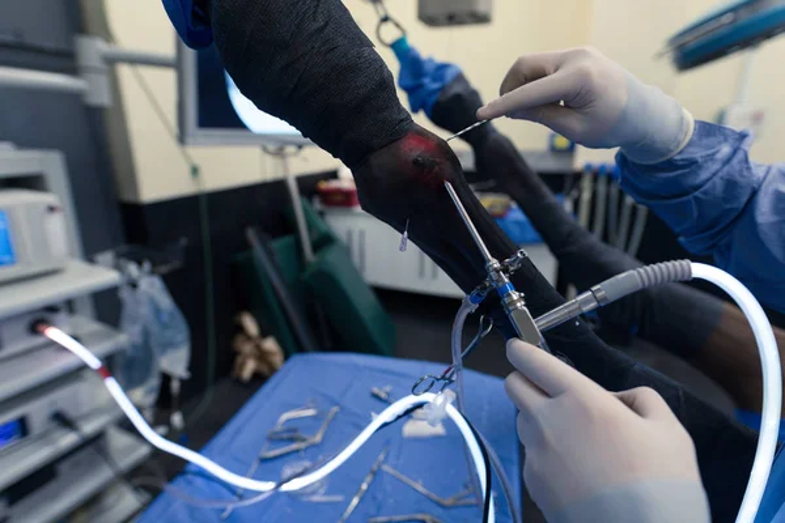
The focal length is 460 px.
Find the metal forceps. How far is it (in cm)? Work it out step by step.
Location: (431, 496)
Edges: (382, 470), (474, 505)
Apparent size = sqrt((474 - 382)^2 + (505 - 470)^2) = 98 px
True size: about 13.3 cm
Distance from the camera = focal length * true size / apparent size = 460 * 13.3 / 98 = 62.4 cm
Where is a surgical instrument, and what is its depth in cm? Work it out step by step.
Location: (501, 280)
Edges: (448, 182), (535, 344)
Apparent size = sqrt((535 - 448)^2 + (344 - 182)^2) = 184 px
True size: about 15.1 cm
Distance from the camera = focal length * true size / apparent size = 460 * 15.1 / 184 = 37.8 cm
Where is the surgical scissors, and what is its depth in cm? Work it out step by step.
Location: (449, 370)
Edges: (415, 395), (492, 322)
Apparent size = sqrt((492 - 415)^2 + (395 - 322)^2) = 106 px
True size: about 11.5 cm
Distance from the camera = focal length * true size / apparent size = 460 * 11.5 / 106 = 49.9 cm
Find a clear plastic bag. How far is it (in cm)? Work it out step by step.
Location: (138, 352)
Edges: (128, 285), (144, 408)
Apparent size = sqrt((144 - 128)^2 + (408 - 285)^2) = 124 px
True size: about 27.7 cm
Distance from the camera = focal length * true size / apparent size = 460 * 27.7 / 124 = 102.8 cm
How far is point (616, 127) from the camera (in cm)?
49.8
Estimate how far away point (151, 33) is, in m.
1.030
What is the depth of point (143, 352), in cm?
102.7
